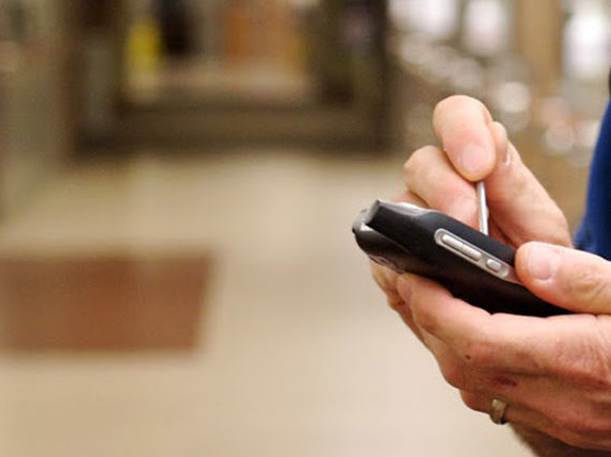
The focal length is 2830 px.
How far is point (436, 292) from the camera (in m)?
1.172
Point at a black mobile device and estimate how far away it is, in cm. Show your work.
Pixel: (447, 256)
Endpoints: (358, 213), (569, 311)
Size in the image = √((569 - 358)² + (311 - 213)²) = 233 px
Real size ≈ 9.5 cm
Distance = focal length × real size / size in the image = 2830 × 9.5 / 233 = 115.4 cm
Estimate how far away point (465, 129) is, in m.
1.276
